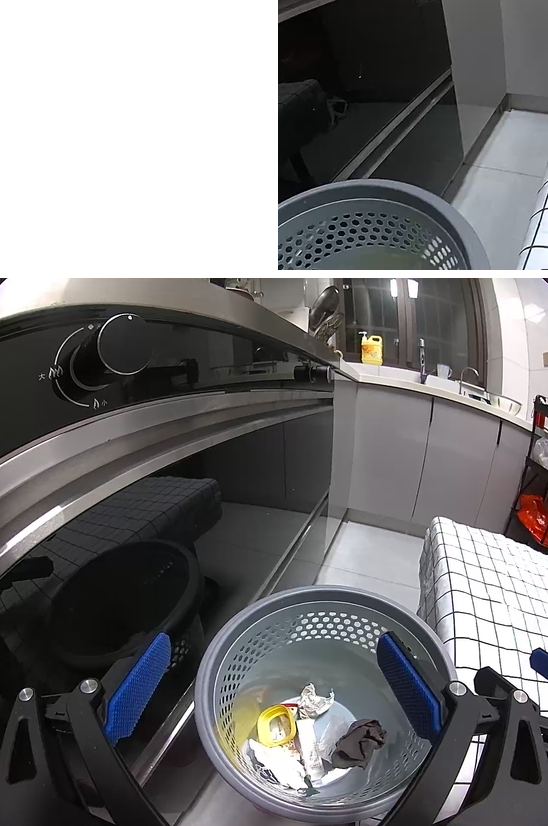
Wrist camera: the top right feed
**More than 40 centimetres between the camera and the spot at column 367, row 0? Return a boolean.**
true

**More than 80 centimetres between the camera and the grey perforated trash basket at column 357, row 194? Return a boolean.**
false

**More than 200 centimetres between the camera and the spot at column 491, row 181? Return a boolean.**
false

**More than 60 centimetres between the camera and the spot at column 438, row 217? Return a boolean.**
false

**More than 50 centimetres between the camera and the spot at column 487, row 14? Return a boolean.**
true

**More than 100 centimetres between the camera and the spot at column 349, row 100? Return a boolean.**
false

